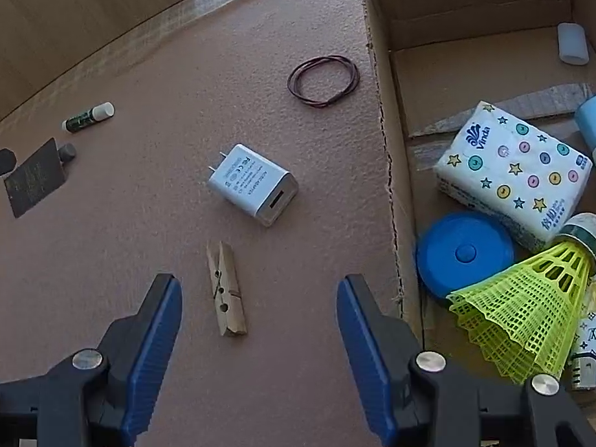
### Which side of the frame, left or right, is free of the yellow shuttlecock?
Left.

### Considering only the wooden clothespin and the yellow shuttlecock, is the wooden clothespin in the background or the foreground?
The background.

### If the image were flipped only top to bottom, which side of the wooden clothespin would the yellow shuttlecock be on, right or left?
Right.

### Suppose a radar at the camera lens pinged once. Would the echo off the yellow shuttlecock arrive before the echo off the wooden clothespin?
Yes.

